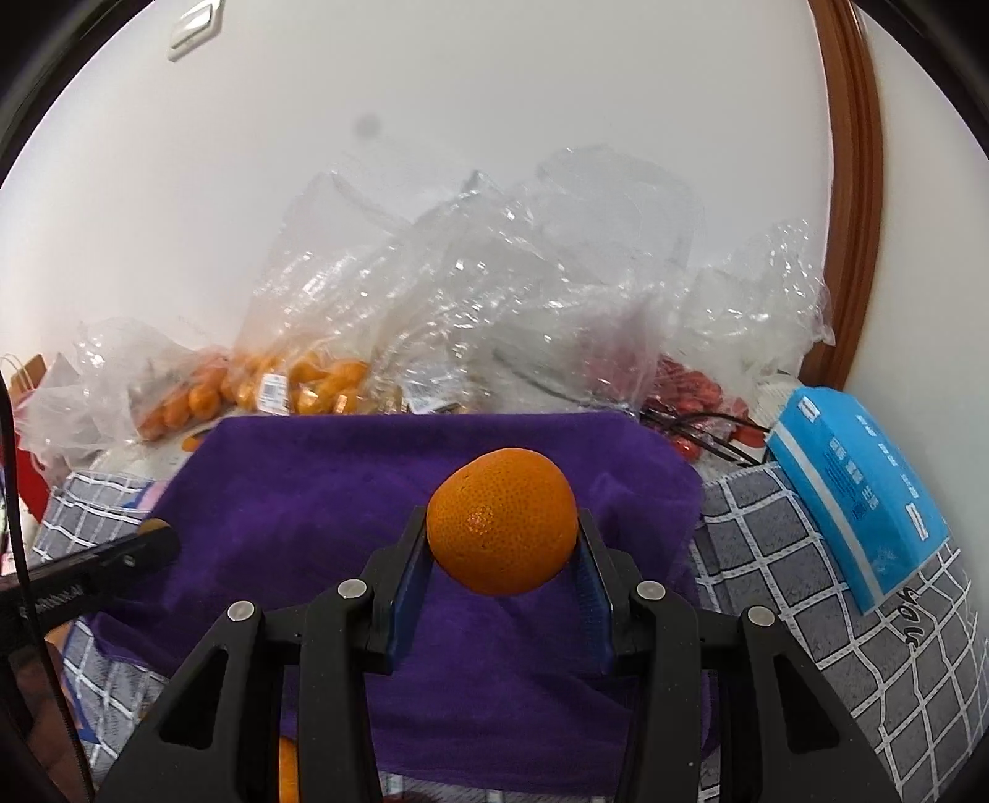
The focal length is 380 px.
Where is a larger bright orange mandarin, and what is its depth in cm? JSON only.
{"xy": [502, 517], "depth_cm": 9.0}
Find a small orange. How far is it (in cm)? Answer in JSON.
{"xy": [204, 397], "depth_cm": 32.4}
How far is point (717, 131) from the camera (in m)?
0.26
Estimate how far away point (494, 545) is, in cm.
8.8
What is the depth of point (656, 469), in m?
0.21
